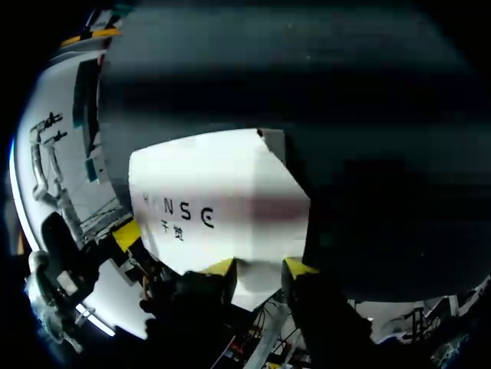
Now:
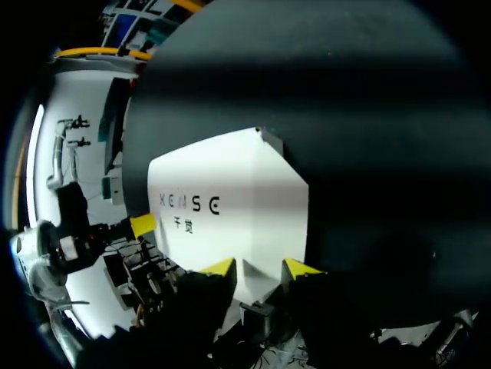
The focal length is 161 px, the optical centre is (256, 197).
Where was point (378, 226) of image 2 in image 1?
[374, 234]
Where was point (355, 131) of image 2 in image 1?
[369, 139]
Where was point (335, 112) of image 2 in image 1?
[348, 110]
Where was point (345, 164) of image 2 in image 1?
[352, 174]
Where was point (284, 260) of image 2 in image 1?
on the gripper
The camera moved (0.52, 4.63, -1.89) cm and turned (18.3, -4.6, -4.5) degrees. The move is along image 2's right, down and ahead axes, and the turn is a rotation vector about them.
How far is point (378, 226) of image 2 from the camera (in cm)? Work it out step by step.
In image 1: (374, 234)
Lens distortion: too large to triangulate
Depth ≈ 10.0 cm
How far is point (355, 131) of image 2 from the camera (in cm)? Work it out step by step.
In image 1: (369, 139)
Lens distortion: too large to triangulate
Depth ≈ 10.3 cm
